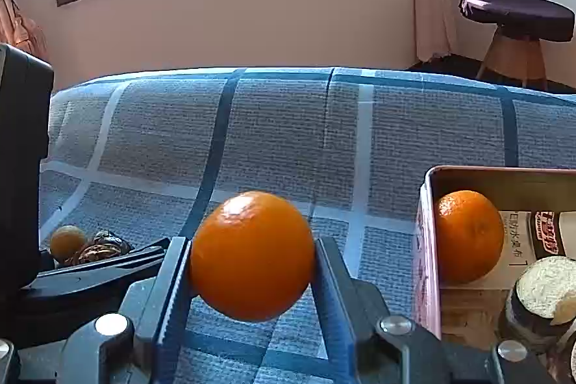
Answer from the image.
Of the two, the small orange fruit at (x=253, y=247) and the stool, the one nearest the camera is the small orange fruit.
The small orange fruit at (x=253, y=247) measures 3.6 centimetres across.
